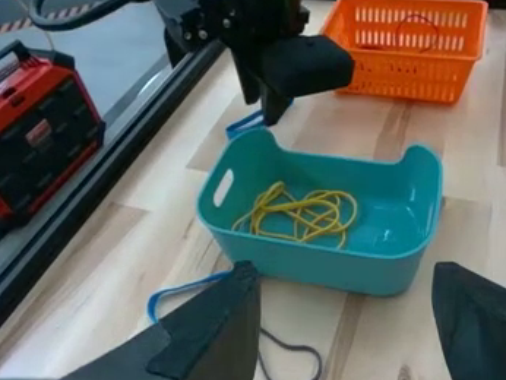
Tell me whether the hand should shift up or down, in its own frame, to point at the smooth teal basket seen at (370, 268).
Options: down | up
down
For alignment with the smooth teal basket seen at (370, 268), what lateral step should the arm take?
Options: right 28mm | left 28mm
right 28mm
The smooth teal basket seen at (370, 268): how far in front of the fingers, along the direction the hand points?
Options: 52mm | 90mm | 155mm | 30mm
155mm
